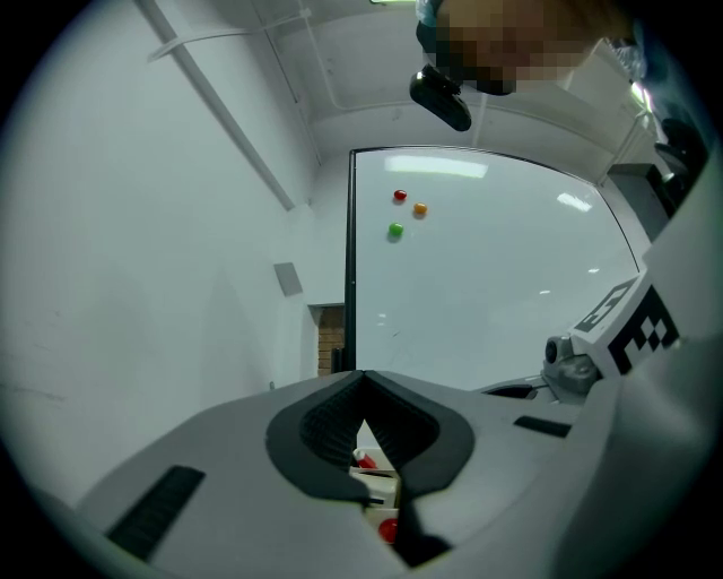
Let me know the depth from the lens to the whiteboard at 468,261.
approximately 0.288 metres
